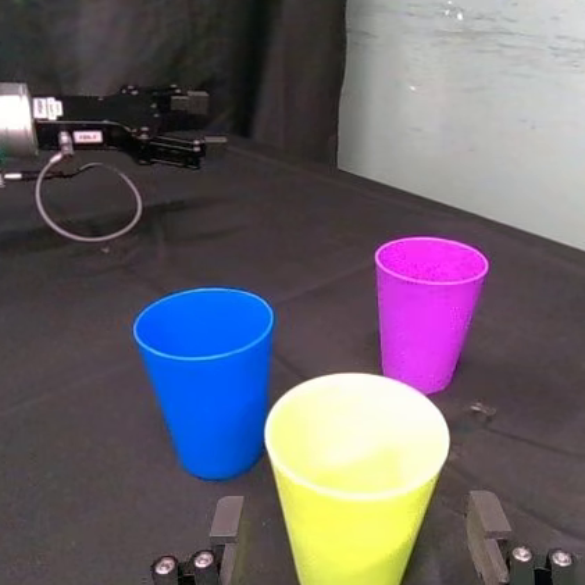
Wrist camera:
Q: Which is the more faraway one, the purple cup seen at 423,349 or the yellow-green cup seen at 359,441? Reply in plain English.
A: The purple cup, it's more distant.
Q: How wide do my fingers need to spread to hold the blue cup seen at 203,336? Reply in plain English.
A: Looks like 0.053 meters.
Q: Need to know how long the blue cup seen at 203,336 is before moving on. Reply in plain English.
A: Maybe 0.095 meters.
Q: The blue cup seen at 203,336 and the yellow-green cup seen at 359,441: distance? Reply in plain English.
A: About 0.110 meters, straight-line.
